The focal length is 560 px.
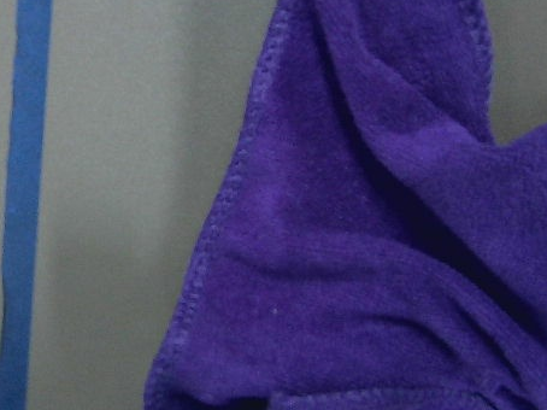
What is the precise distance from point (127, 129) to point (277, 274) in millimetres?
60

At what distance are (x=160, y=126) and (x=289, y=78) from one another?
0.130ft

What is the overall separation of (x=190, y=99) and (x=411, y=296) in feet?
0.272

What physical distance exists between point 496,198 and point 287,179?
0.054 m

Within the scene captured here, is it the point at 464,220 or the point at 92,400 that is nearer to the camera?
the point at 464,220

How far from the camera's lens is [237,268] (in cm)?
15.7

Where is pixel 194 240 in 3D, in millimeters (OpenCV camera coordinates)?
(-24, 11, 165)

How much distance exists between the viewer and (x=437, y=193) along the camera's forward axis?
146 mm

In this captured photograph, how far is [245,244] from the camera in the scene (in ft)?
0.514

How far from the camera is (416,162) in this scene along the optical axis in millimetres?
146

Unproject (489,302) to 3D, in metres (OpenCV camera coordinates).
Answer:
(0.058, 0.026, 0.155)

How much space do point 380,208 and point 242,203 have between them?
1.52 inches

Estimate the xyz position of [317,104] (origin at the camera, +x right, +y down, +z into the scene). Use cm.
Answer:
(1.2, -2.8, 15.6)

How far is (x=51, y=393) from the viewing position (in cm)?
16.7

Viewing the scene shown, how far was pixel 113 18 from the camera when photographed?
155mm

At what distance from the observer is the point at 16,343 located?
0.540 ft

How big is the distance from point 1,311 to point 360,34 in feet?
0.431

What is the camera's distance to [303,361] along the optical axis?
15.4cm

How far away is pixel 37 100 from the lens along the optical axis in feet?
0.514
